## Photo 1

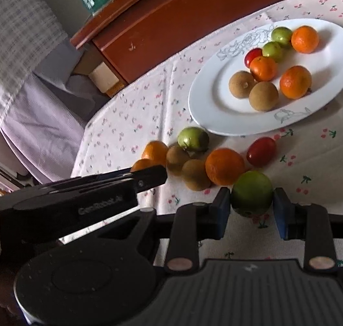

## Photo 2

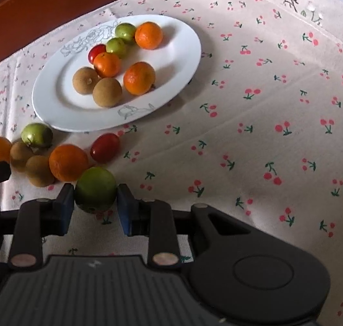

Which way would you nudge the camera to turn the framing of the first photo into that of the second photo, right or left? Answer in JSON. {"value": "right"}
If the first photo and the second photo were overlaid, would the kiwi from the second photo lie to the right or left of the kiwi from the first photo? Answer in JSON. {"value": "left"}
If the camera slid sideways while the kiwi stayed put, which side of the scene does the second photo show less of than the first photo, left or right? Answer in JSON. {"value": "left"}
